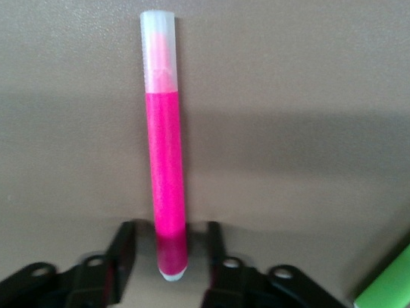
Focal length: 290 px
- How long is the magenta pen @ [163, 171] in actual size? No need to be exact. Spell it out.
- Thirteen centimetres
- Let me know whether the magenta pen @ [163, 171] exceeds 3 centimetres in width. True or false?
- False
